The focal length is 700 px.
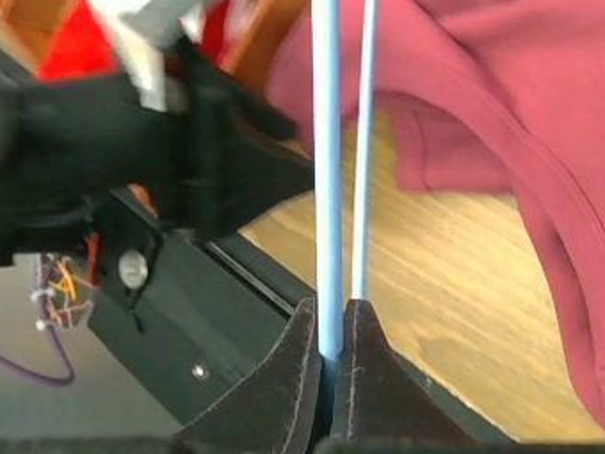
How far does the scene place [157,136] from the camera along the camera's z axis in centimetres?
32.0

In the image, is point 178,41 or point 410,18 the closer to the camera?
point 178,41

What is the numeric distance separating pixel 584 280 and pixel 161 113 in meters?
0.20

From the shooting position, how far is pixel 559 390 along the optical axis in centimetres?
35.0

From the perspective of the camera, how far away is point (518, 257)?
1.191ft

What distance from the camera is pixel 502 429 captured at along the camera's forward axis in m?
0.37

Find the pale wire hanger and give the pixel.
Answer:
(324, 57)

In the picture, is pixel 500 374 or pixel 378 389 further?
pixel 500 374

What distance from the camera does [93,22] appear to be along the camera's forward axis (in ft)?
1.65

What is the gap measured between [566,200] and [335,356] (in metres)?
0.24

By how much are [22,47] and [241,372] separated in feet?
1.05

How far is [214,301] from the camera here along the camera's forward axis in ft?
1.68

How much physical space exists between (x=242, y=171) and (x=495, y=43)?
141 millimetres

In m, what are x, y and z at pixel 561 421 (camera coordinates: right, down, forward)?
(0.133, 0.100, 0.349)

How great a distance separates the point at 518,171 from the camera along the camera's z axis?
1.074 ft

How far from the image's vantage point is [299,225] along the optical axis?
18.08 inches

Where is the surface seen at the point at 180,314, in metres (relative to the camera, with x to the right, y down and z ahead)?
(-0.090, 0.065, 0.534)

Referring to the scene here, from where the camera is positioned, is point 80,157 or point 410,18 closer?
point 80,157
